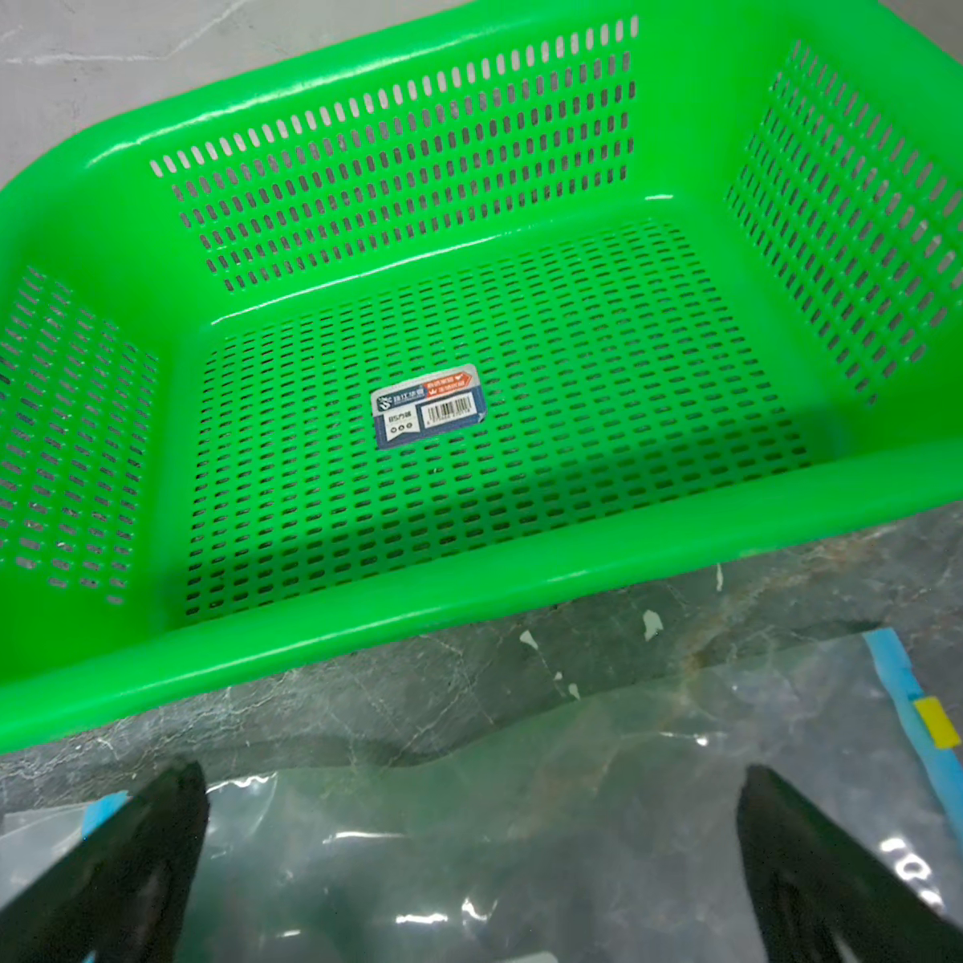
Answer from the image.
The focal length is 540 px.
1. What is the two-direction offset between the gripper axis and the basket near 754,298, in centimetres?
right by 13.0 centimetres; up by 4.7 centimetres
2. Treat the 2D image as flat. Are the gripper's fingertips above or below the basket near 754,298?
below
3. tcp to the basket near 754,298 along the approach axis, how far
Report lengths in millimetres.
204 millimetres
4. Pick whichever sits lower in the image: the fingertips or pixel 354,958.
pixel 354,958
